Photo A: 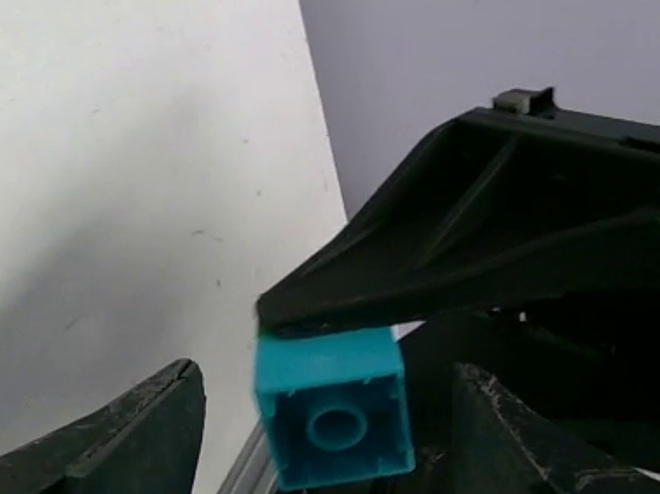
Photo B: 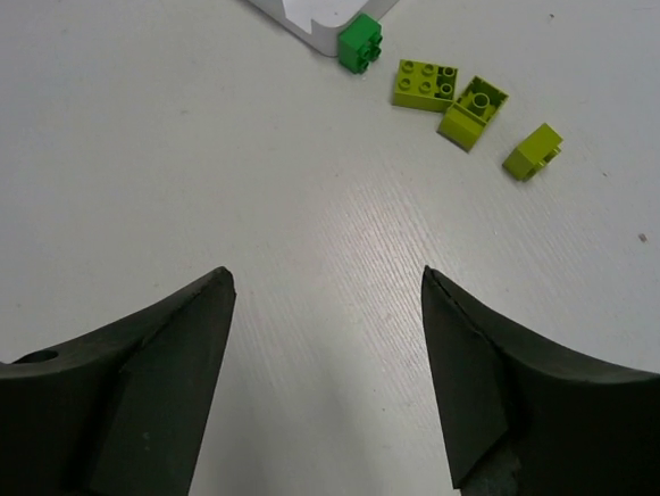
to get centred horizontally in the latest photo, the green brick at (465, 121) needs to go left.
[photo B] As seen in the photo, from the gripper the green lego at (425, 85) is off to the right.
